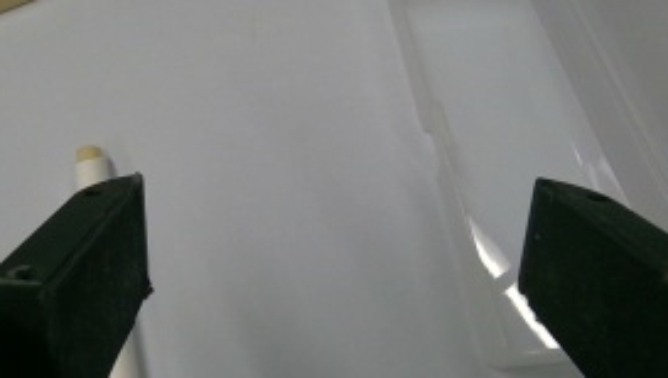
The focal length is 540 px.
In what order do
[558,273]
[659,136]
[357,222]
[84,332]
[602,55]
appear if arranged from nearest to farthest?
[84,332] < [558,273] < [357,222] < [659,136] < [602,55]

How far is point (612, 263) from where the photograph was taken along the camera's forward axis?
8.2cm

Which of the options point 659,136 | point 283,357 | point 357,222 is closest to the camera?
point 283,357

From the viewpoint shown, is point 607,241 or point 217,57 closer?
point 607,241

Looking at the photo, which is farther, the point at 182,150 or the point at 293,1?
the point at 293,1

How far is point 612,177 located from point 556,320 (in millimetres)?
141

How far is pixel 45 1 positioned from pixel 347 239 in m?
0.202

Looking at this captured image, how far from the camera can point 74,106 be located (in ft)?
0.746

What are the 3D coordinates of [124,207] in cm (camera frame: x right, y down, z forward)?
(-3.4, 0.3, 8.4)

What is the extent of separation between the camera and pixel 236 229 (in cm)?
20.0

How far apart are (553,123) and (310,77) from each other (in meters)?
0.103

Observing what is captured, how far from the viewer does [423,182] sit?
212 mm

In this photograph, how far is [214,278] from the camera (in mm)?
191

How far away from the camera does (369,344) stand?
18.1 centimetres

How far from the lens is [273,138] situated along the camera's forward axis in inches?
8.68

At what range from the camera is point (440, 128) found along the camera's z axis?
0.216m

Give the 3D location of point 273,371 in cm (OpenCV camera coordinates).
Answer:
(-2.0, 6.0, 17.6)

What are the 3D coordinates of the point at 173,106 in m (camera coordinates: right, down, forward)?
(-0.071, -0.036, 0.228)

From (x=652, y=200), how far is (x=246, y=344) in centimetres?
15.8

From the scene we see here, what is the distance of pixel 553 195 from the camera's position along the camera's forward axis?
0.094 m

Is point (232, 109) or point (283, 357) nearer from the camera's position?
point (283, 357)

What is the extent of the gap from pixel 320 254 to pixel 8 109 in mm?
156

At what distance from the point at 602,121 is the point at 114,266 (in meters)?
0.210
